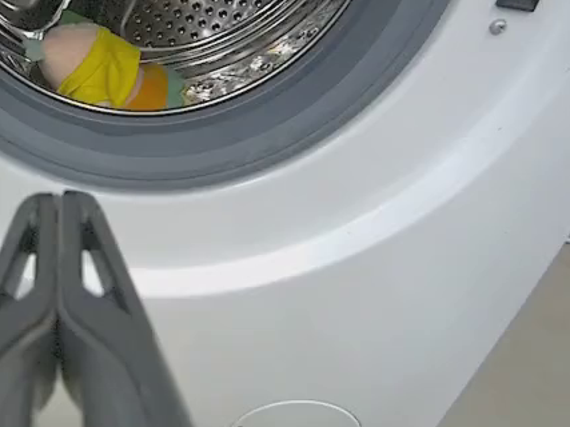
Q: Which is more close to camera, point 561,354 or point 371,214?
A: Point 371,214.
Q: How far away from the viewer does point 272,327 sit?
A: 513 millimeters.
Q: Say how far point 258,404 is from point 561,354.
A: 535 millimeters.
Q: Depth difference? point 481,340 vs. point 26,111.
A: 137 millimeters.
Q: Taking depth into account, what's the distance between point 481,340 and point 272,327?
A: 157 millimeters.
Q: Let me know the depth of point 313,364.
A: 546 millimeters.
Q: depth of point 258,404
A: 568 millimeters.
